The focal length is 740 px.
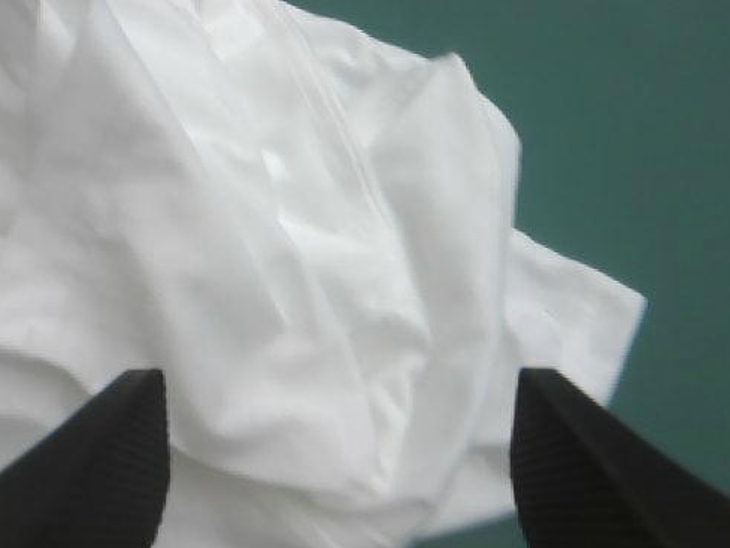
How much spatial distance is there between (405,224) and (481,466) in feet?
0.293

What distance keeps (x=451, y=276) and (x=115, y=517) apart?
0.188 meters

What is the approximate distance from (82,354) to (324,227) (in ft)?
0.301

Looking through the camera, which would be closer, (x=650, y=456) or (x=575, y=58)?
(x=650, y=456)

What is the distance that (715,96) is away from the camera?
0.317 m

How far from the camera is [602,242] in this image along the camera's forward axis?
294 mm

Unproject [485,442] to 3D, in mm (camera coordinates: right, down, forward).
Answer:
(42, 59, 265)

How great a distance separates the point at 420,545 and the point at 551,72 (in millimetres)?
192

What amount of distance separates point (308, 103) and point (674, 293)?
16.0 centimetres

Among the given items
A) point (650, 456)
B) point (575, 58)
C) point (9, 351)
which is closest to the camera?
point (650, 456)

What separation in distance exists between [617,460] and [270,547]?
0.176 meters

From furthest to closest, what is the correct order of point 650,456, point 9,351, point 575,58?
1. point 575,58
2. point 9,351
3. point 650,456

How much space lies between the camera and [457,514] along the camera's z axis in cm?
26.2

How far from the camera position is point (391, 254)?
0.885 feet

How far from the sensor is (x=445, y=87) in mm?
291

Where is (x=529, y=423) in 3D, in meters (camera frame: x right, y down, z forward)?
(0.024, 0.022, 0.113)

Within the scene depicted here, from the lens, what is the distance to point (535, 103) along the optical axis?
0.303 metres

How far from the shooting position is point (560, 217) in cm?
29.4

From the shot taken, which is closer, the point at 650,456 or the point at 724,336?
the point at 650,456

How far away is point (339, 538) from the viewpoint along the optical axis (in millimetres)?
247

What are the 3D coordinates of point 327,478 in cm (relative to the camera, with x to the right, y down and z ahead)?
(-1.2, 6.5, 23.9)

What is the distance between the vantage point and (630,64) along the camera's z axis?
0.314 m

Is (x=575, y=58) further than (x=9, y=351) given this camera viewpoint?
Yes
